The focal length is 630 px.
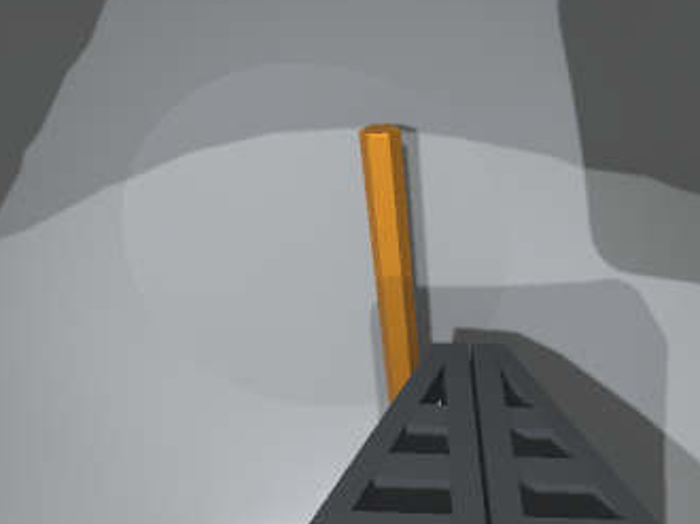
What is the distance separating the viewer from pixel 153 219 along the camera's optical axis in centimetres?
9.7

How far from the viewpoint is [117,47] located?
0.272 feet

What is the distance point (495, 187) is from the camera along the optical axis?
0.088 m

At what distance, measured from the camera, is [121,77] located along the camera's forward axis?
0.085 metres

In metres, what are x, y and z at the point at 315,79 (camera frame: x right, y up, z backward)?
(-0.005, 0.024, -0.084)

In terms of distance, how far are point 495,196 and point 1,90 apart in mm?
65

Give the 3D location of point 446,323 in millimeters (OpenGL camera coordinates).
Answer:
(15, -10, -100)

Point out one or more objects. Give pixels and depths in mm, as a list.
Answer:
- bowl (575,194): 84 mm

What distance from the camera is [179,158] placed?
9.2cm

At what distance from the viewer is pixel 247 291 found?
10.2 centimetres

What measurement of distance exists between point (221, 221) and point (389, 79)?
1.29 inches

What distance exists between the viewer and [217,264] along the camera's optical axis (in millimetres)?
100

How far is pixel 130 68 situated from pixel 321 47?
25 millimetres

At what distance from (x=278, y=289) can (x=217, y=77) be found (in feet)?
0.109

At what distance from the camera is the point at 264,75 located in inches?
3.32
